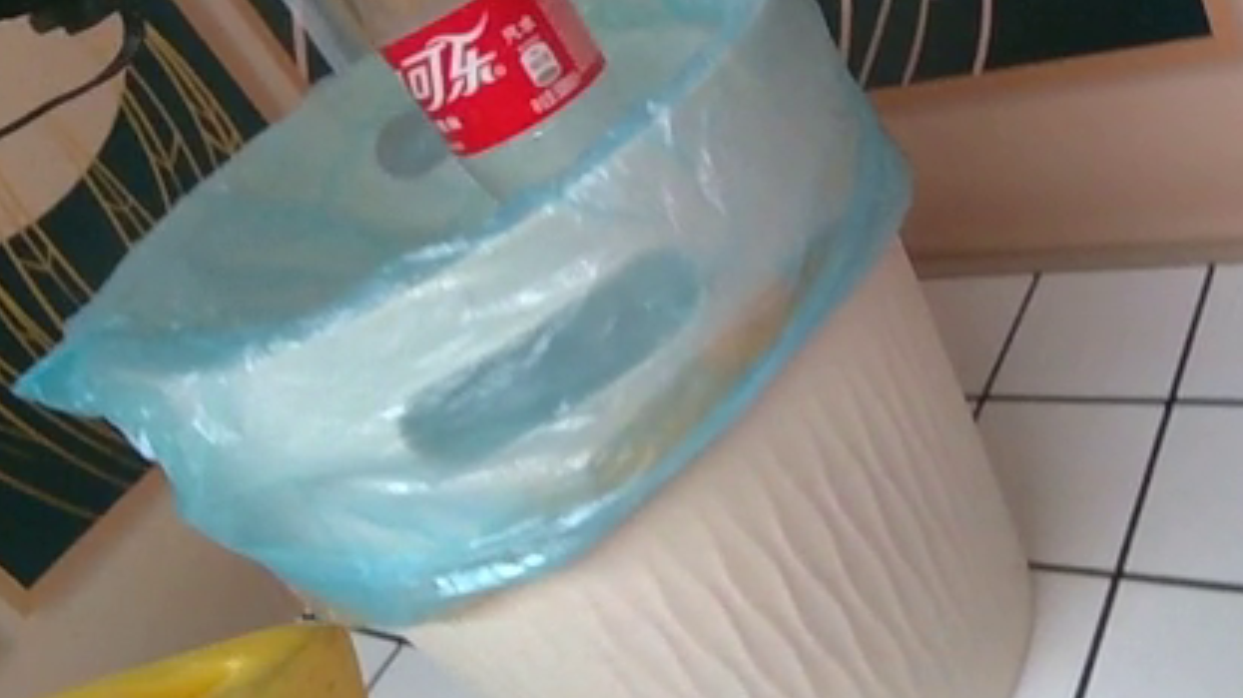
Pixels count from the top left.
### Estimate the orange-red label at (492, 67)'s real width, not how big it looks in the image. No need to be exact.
6 cm.

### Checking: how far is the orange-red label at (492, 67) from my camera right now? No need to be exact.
36 cm.

